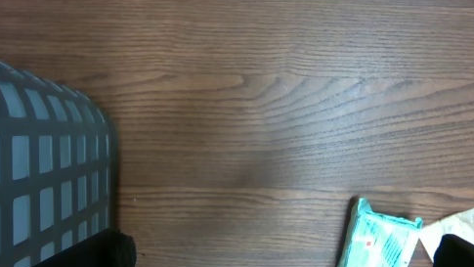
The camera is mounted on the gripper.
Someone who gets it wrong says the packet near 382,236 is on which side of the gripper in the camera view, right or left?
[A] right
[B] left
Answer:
B
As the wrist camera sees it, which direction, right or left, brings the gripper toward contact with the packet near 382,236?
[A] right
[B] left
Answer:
A
